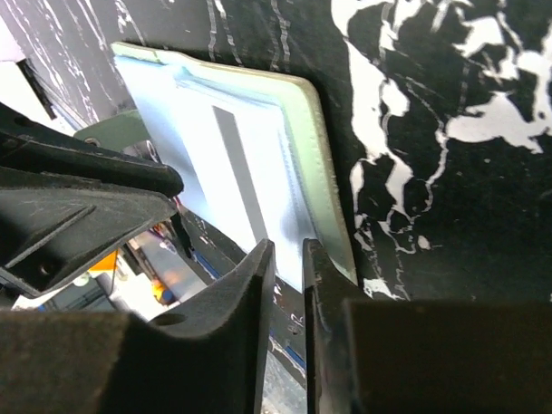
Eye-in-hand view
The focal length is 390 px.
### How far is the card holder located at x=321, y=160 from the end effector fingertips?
0.044 meters

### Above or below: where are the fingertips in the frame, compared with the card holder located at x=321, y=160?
below

